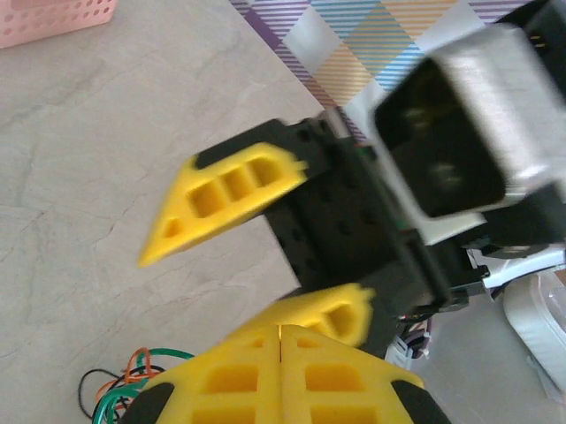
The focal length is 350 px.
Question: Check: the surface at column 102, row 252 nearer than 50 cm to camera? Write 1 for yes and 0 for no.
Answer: 1

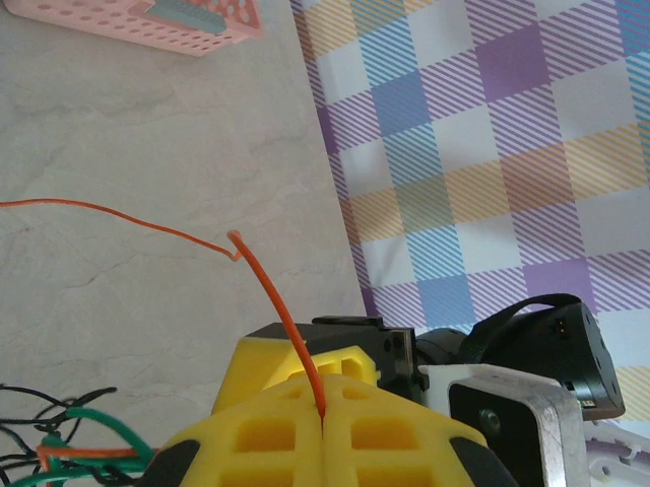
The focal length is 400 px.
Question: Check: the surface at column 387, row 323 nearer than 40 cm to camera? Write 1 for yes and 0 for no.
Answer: 0

